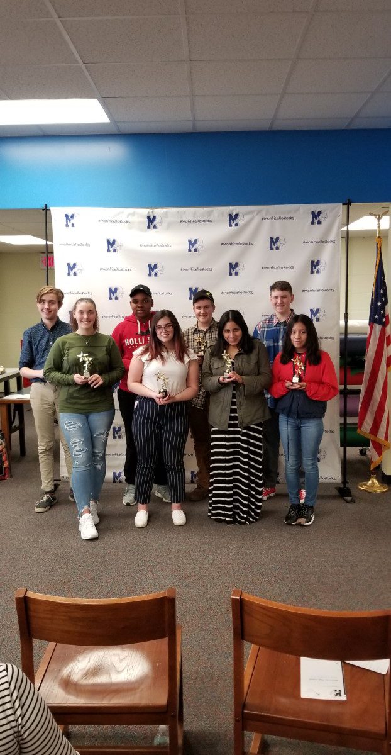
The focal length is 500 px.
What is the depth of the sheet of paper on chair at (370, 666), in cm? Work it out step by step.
Endpoints: (346, 662), (389, 660)
Physical size ≈ 13.8 cm
Apparent size = √((389 − 346)² + (662 − 660)²) = 43 px
Depth = focal length × physical size ÷ apparent size = 500 × 13.8 ÷ 43 = 160.5 cm
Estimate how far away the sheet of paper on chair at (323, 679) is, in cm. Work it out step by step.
Endpoints: (300, 679), (344, 679)
Physical size ≈ 13.1 cm
Apparent size = 344 − 300 = 44 px
Depth = focal length × physical size ÷ apparent size = 500 × 13.1 ÷ 44 = 148.9 cm
